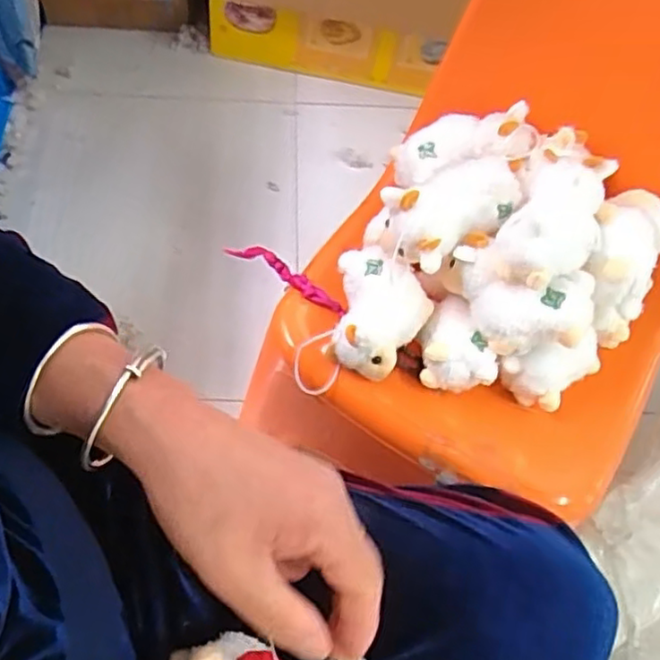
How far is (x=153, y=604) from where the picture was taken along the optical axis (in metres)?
0.370

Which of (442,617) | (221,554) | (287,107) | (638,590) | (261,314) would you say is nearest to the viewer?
(221,554)

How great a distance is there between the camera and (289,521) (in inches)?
10.79

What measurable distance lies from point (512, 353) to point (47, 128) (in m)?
0.903

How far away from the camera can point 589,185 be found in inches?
21.48

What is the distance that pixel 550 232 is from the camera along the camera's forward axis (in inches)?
20.41

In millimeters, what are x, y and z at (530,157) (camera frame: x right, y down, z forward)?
(177, -156, 610)

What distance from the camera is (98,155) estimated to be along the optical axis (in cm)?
109.8

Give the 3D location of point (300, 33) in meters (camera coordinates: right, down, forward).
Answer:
(-0.058, -0.521, 1.146)

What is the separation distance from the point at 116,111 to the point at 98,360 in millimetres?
980

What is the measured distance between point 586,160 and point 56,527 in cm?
48.3

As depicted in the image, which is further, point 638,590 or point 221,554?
point 638,590

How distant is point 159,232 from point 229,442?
0.829m

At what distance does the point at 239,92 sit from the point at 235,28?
0.109 m

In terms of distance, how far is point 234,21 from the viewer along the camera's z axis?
1.145m

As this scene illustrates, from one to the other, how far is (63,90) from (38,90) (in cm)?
6.8

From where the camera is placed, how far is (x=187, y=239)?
3.454ft

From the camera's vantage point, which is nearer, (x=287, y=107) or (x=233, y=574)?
(x=233, y=574)

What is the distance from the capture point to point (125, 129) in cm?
113.9

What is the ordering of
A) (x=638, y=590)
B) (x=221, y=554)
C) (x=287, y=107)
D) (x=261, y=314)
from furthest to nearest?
(x=287, y=107) → (x=261, y=314) → (x=638, y=590) → (x=221, y=554)

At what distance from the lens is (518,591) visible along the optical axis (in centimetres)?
38.1

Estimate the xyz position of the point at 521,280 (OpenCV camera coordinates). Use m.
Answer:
(0.149, -0.040, 0.539)

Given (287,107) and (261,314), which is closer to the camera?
(261,314)
